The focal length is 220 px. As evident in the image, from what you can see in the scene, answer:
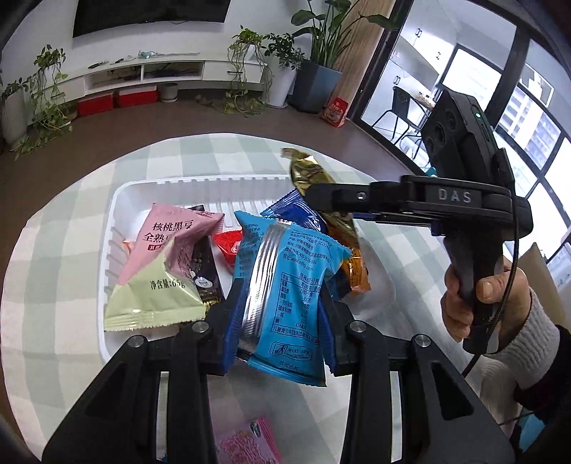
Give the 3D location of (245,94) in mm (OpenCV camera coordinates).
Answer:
(-277, -1189, 1670)

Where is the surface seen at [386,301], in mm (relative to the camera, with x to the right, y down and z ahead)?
(114, 75, 201)

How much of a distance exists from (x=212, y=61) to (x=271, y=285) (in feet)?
6.127

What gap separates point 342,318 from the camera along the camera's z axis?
0.083 meters

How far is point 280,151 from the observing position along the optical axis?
1.289ft

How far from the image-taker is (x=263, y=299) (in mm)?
101

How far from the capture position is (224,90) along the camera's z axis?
5.791 ft

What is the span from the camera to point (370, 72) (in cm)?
189.0

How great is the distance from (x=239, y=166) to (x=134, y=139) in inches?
47.01

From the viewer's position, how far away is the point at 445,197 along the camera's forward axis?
83 mm

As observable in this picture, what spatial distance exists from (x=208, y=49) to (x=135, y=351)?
7.195 ft

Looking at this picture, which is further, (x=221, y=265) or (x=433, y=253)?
(x=433, y=253)

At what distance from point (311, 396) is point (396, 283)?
184 millimetres

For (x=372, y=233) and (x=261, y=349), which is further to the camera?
(x=372, y=233)

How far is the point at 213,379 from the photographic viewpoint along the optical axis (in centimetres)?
14.0

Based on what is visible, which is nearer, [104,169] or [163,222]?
[163,222]

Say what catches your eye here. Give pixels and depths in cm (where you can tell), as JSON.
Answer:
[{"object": "white tray", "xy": [114, 211], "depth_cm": 17.8}, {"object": "red packet", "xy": [228, 246], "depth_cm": 19.6}, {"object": "dark blue packet", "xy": [299, 213]}, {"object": "gold packet", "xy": [306, 171], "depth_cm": 14.1}, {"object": "light blue snack packet", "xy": [285, 285], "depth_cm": 10.5}, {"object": "pink packet", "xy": [246, 443]}]

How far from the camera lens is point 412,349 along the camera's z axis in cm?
5.8
